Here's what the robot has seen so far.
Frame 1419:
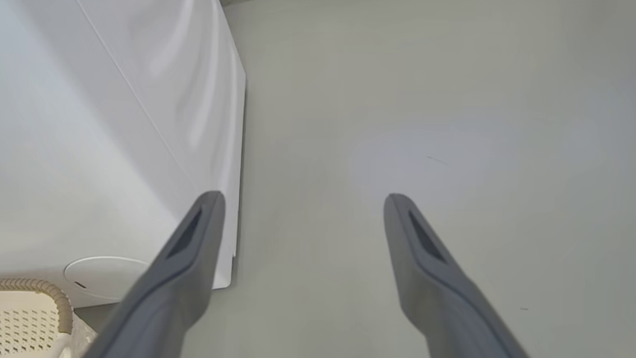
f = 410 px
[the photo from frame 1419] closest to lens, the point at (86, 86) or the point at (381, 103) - The point at (86, 86).
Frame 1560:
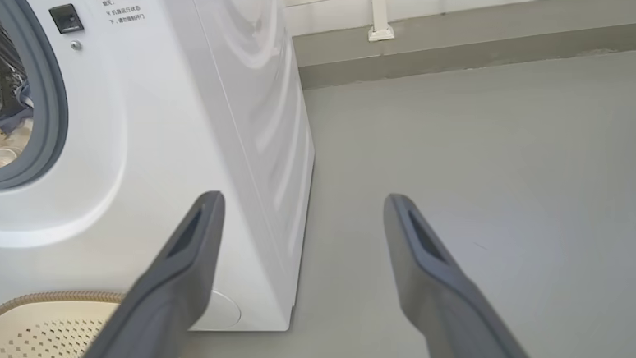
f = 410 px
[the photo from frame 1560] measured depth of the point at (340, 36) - 1.07 m.
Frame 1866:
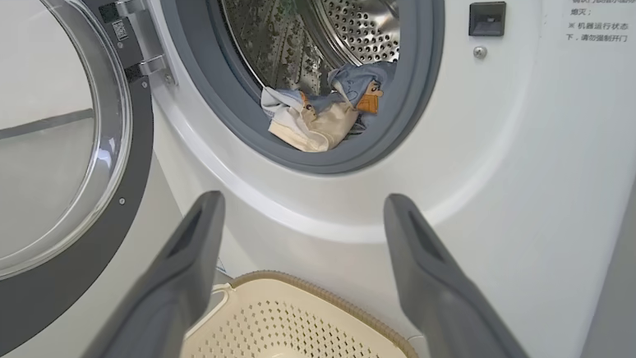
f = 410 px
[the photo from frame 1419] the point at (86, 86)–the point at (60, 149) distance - 0.06 m.
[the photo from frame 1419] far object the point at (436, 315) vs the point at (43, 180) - The point at (43, 180).
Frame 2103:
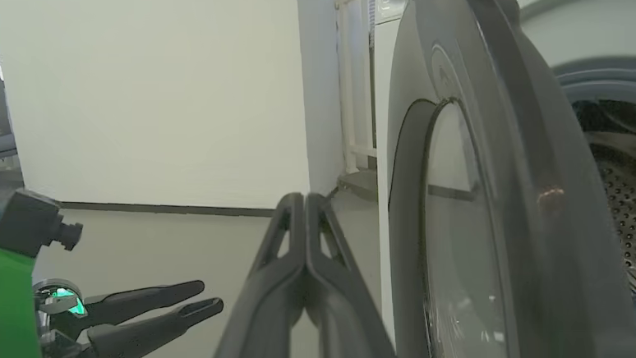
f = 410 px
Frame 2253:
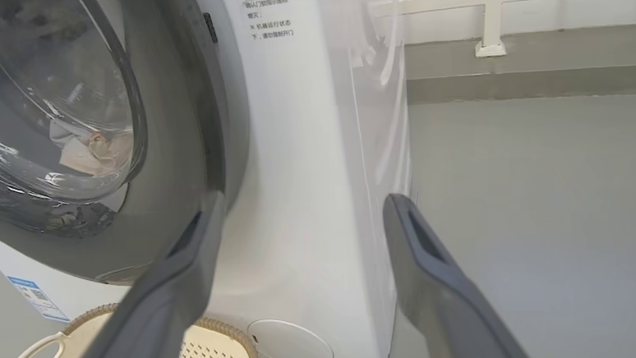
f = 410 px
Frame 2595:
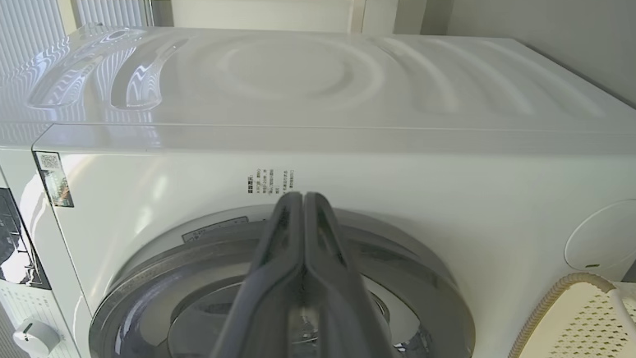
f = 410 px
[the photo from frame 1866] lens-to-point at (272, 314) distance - 0.56 m.
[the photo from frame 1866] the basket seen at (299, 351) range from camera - 0.57 m.
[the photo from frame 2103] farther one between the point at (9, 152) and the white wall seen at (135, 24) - The point at (9, 152).
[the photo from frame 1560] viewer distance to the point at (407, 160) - 0.79 m.
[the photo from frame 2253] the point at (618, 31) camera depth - 0.94 m.
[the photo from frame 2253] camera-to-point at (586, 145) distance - 0.79 m.
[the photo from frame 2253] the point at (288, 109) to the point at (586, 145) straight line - 0.74 m.
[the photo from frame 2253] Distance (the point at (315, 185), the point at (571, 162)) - 0.65 m.
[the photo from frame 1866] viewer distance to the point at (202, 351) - 0.52 m.
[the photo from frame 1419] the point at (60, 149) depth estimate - 0.26 m.
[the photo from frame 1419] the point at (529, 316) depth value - 0.40 m.
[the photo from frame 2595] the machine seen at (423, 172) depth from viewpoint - 0.39 m.
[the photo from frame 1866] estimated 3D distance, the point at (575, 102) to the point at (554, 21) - 0.05 m.
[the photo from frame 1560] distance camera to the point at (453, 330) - 0.07 m.
